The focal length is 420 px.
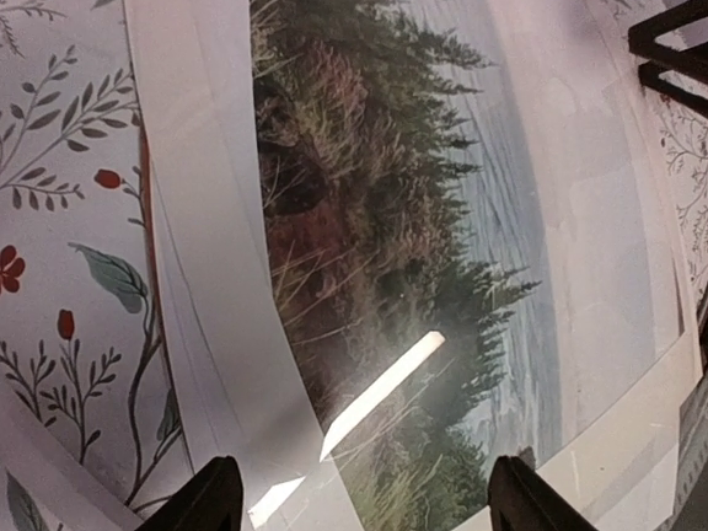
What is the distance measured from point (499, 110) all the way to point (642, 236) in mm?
128

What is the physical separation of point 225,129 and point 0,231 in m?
0.086

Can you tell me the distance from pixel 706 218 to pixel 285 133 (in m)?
0.340

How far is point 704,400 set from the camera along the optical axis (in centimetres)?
24.3

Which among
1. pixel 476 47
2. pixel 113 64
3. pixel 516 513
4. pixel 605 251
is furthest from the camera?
pixel 605 251

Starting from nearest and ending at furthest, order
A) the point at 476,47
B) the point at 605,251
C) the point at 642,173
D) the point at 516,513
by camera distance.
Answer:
1. the point at 516,513
2. the point at 476,47
3. the point at 605,251
4. the point at 642,173

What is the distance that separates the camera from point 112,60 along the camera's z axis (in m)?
0.120

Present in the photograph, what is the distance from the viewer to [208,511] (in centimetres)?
7.3

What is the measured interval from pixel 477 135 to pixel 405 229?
2.26 inches

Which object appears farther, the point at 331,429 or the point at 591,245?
the point at 591,245

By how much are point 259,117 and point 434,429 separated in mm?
132

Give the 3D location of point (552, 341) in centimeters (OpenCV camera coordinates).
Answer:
(9.2, 3.5, 17.8)

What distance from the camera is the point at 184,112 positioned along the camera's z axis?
0.128 metres

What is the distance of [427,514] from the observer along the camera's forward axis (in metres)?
0.148

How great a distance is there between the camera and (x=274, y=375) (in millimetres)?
133

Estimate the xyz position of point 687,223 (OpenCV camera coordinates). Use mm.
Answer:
(251, -33, 246)

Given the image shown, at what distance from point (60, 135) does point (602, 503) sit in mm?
316

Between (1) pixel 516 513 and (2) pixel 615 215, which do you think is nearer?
(1) pixel 516 513

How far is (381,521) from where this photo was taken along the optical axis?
0.141 meters

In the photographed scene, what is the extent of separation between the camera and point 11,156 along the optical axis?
0.106 metres

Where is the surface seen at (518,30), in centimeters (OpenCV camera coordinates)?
(8.7, -12.7, 18.9)

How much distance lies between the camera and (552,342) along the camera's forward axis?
178mm

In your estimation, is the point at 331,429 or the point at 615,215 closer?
the point at 331,429
